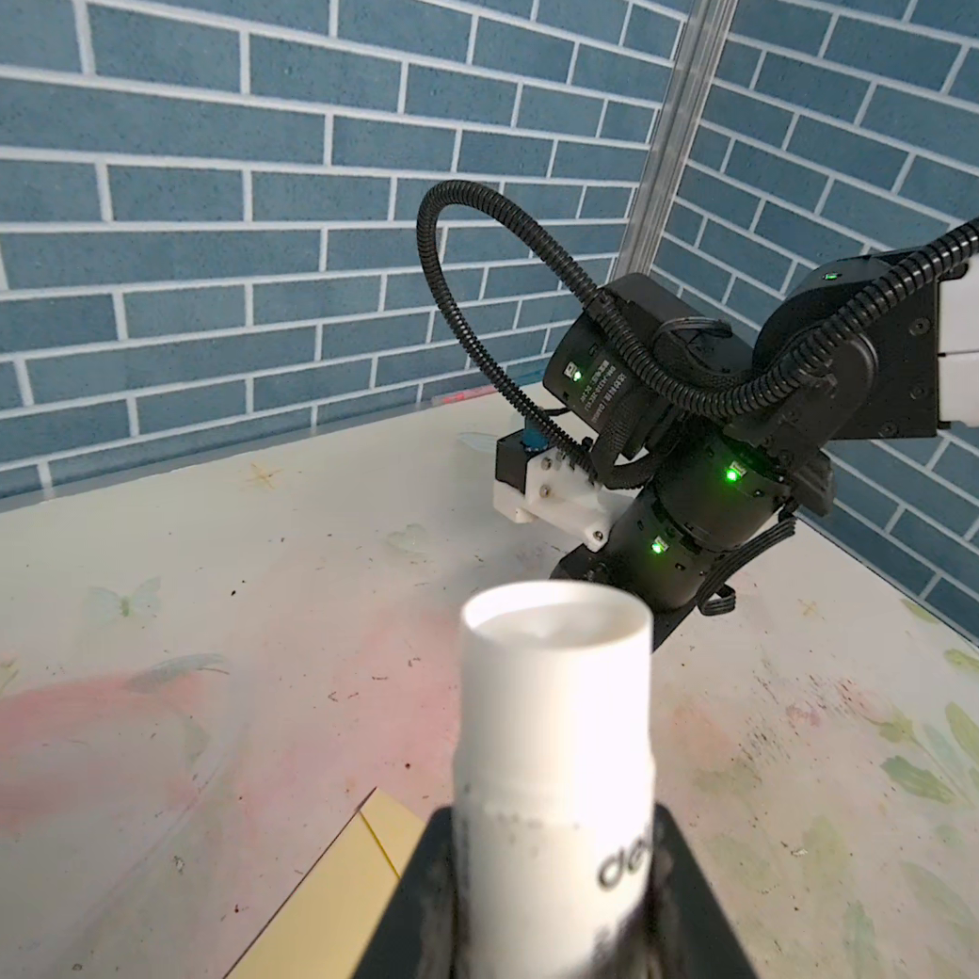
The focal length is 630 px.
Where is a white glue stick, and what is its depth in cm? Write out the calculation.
Pixel: (553, 746)
Opposite edges: (455, 779), (653, 779)
Size in the image = 653 - 455 = 198 px
Real size ≈ 2.4 cm
Distance from the camera = focal length · real size / size in the image = 630 · 2.4 / 198 = 7.6 cm
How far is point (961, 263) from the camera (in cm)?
21.3
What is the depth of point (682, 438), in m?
0.30
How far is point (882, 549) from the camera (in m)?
0.70
